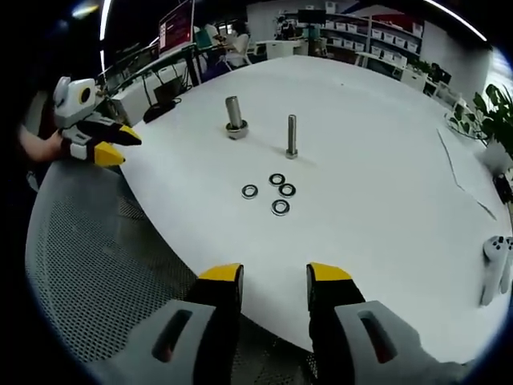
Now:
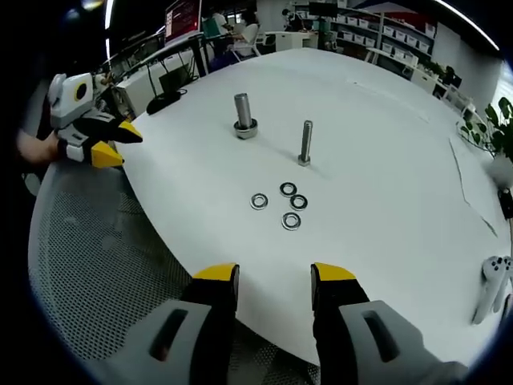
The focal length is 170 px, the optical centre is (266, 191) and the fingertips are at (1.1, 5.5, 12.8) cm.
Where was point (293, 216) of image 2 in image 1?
[282, 203]
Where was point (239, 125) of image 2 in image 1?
[230, 126]
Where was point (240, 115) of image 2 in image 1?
[231, 116]
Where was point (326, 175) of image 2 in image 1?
[314, 166]
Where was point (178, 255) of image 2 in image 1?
[175, 249]
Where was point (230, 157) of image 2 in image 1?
[222, 155]
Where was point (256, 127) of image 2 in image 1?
[247, 128]
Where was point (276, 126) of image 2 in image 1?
[266, 125]
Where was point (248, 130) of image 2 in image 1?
[238, 130]
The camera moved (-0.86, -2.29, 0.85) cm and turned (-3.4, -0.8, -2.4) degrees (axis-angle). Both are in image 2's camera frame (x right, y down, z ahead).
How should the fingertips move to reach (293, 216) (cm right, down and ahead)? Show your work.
Same point in image 1: (282, 203)
Lens distortion: small
Without the rotation = (282, 203) rotated by (3.4, 0.8, 2.4) degrees = (284, 194)
Parallax in y = 194 - 216 = -22 px
Pixels from centre = 194 - 191 = 3 px
Depth = (focal length × move down - pixels from centre × move ahead) / parallax = (170 × (-2.29) - 3 × 0.85) / (-22) = (-389.3 - 2.55) / (-22) = -391.85 / (-22) = 17.8 cm
Right of the camera = (x - centre x) × depth / focal length = (293 - 266) × 17.8 / 170 = 2.8 cm
Down from the camera = (y - centre y) × depth / focal length = (216 - 191) × 17.8 / 170 = 2.6 cm
Offset = (right, down, depth) - fingertips = (2.8, 2.6, 17.8) - (1.1, 5.5, 12.8) = (1.7, -2.9, 5.0) cm
Between the fingers? no
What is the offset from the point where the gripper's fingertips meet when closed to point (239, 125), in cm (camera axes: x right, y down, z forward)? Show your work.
Same point in image 1: (230, 126)
Lens distortion: too large to triangulate
Estimated depth ≈ 23.8 cm
Right of the camera ≈ -4.1 cm
Down from the camera ≈ -9.8 cm
Offset = (right, down, depth) - fingertips = (-4.1, -9.8, 23.8) - (1.1, 5.5, 12.8) = (-5.2, -15.3, 11.0) cm
Between the fingers? no
